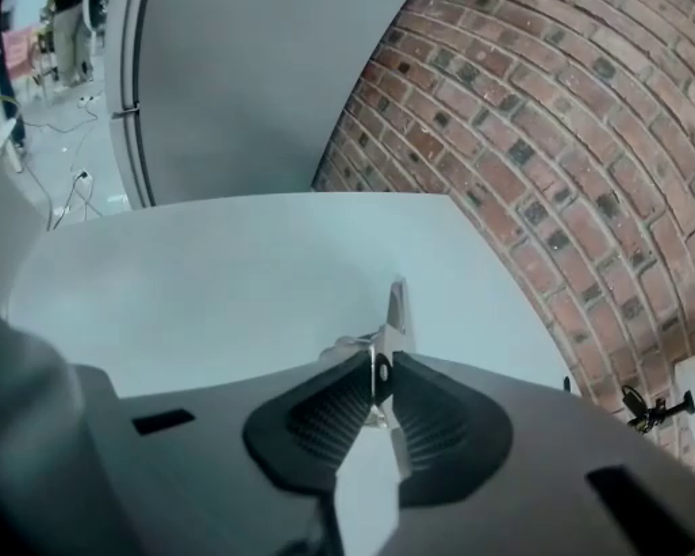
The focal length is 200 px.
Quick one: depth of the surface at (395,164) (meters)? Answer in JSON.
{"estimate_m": 0.464}
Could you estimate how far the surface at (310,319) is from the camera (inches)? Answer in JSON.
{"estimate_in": 6.0}
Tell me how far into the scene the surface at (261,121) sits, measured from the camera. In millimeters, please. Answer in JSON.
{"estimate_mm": 388}
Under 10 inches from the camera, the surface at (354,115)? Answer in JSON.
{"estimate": false}
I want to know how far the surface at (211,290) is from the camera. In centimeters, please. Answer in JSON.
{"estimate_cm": 13.2}
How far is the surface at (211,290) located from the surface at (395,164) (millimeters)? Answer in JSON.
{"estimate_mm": 498}
